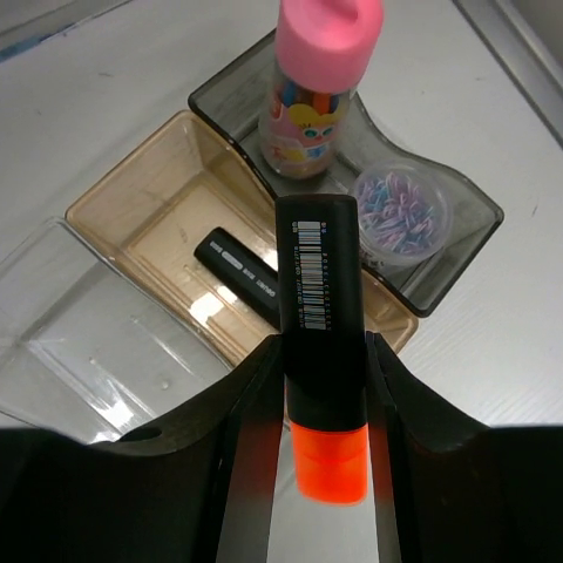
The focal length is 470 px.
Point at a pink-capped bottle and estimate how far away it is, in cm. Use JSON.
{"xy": [325, 38], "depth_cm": 17.8}
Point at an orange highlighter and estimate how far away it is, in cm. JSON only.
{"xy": [314, 225], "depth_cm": 12.6}
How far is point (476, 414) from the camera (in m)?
0.301
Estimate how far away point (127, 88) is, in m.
0.289
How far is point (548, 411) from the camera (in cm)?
31.1
